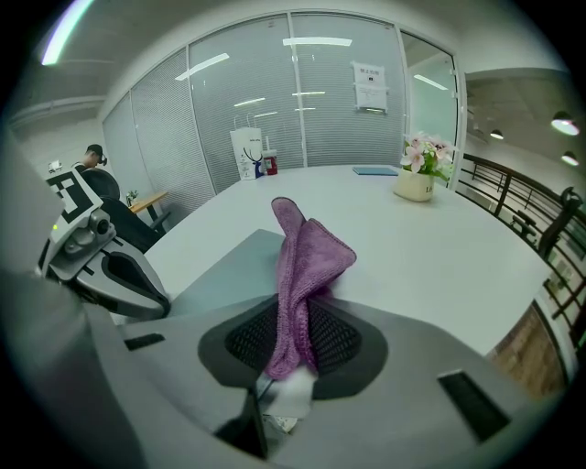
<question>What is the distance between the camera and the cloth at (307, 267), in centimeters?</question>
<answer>10.6 centimeters</answer>
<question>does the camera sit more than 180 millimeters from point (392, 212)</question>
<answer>yep</answer>
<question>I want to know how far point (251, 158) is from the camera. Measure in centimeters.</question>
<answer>70.6 centimeters</answer>
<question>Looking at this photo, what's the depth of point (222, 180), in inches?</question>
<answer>59.1 inches</answer>
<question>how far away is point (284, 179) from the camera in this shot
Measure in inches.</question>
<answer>25.1 inches</answer>
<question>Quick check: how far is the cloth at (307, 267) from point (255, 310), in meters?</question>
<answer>0.049 meters</answer>
